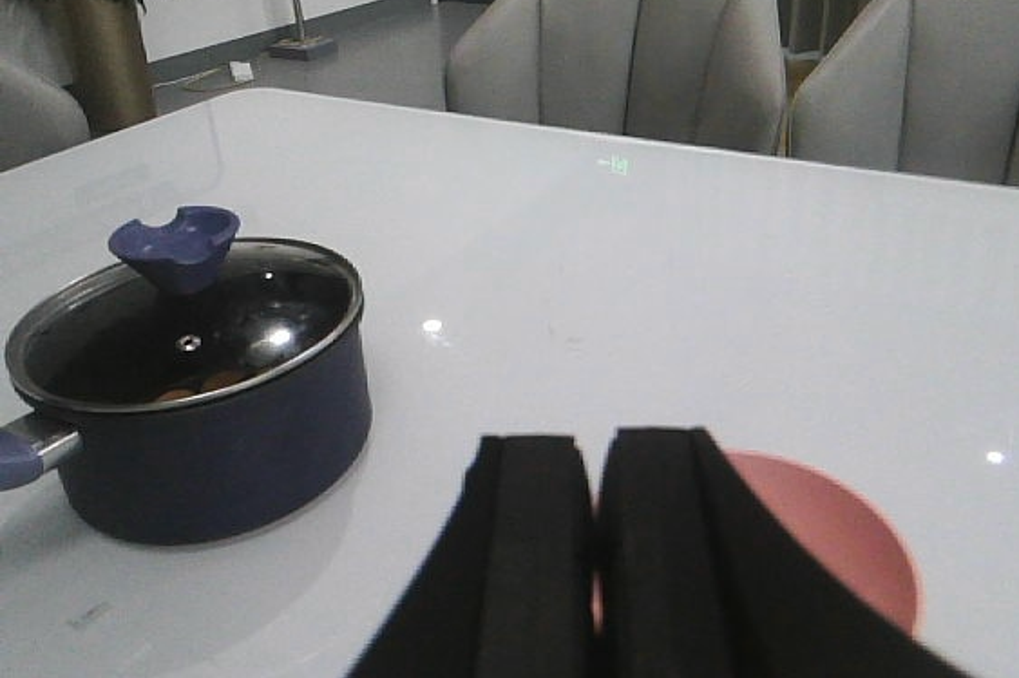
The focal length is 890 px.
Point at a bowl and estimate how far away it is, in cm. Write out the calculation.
Pixel: (851, 546)
Edges: (757, 452), (921, 602)
Size in pixels = √((921 - 757)² + (602 - 452)²) = 222 px
True size ≈ 9.3 cm
Distance from the camera = focal length × true size / size in pixels = 890 × 9.3 / 222 = 37.3 cm
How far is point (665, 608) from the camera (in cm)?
8.4
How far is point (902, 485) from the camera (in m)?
0.471
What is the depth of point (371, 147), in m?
0.968
